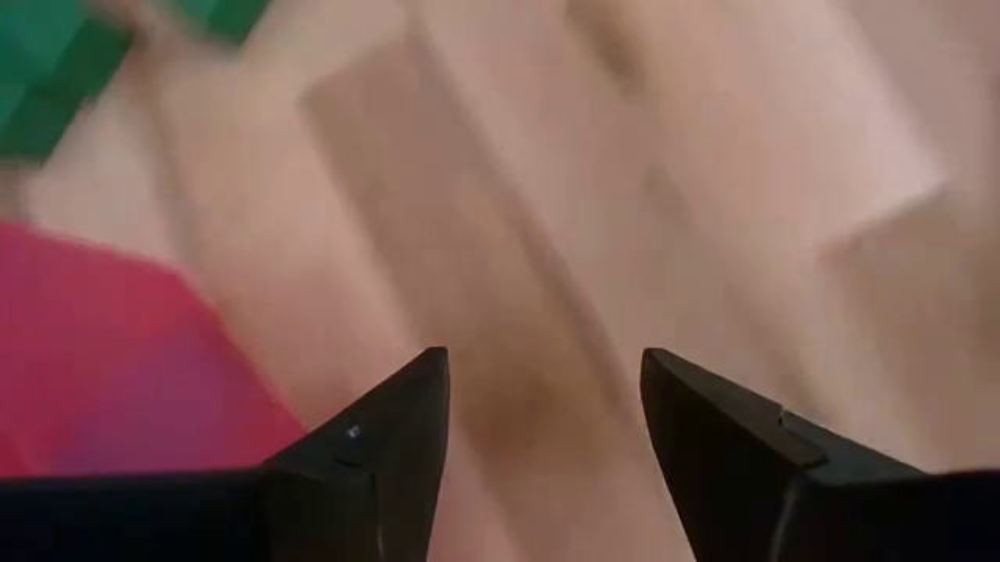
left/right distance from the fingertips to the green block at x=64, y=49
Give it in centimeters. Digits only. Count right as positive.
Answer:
-13.0
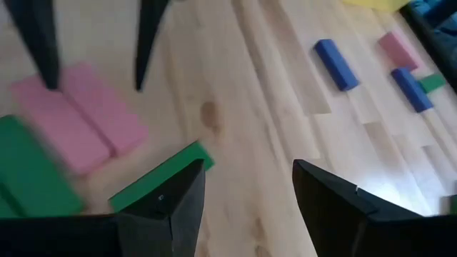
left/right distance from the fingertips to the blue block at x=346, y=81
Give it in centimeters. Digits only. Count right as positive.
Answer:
+13.0
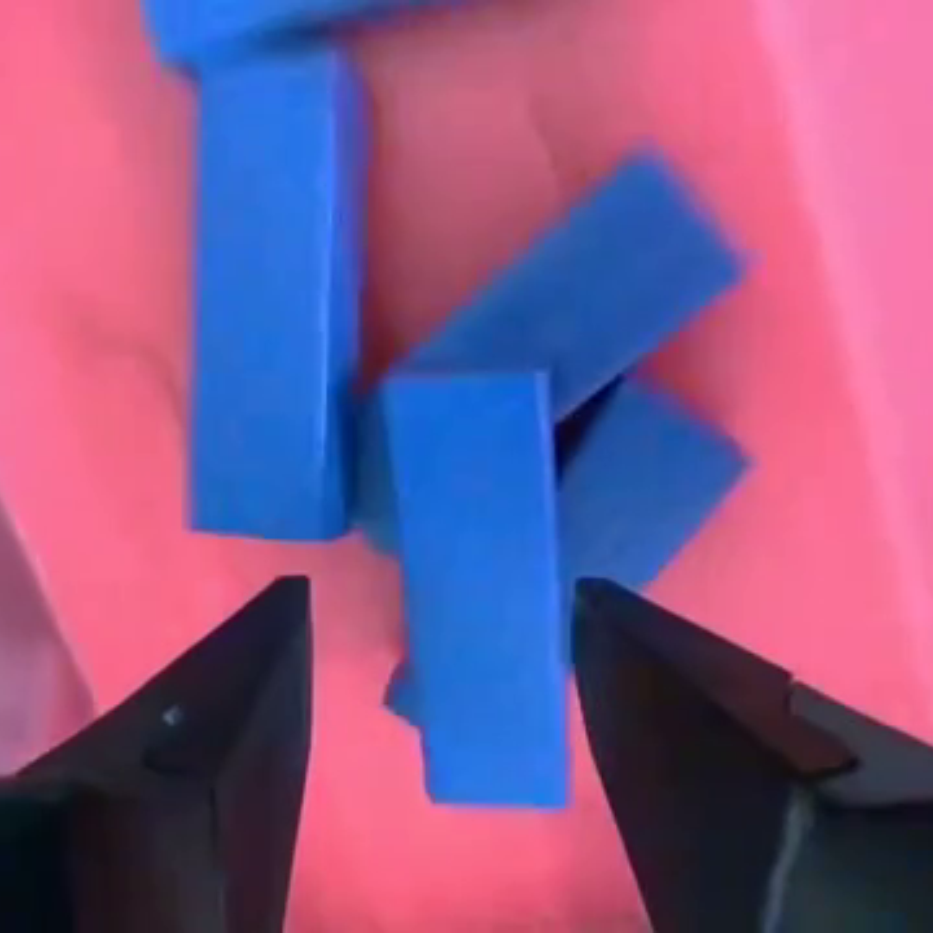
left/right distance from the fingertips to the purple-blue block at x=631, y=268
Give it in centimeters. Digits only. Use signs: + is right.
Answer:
+2.6
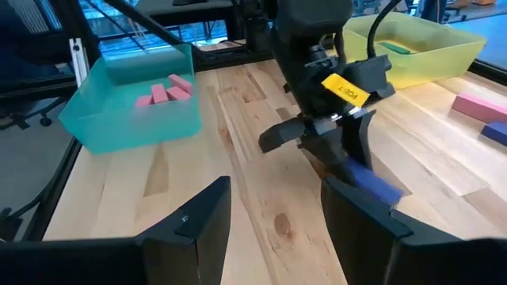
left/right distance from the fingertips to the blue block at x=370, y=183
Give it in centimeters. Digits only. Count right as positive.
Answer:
+11.2
